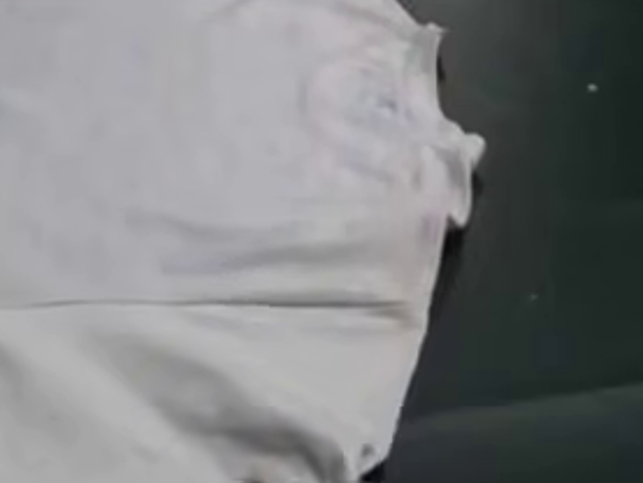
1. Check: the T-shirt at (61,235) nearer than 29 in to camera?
Yep
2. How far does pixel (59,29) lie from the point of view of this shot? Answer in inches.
Around 20.2 in
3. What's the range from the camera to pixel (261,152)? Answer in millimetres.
Around 390 mm
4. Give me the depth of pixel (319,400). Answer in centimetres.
Around 25.4 cm
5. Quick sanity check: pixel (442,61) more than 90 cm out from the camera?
Nope
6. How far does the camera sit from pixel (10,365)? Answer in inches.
Around 10.2 in
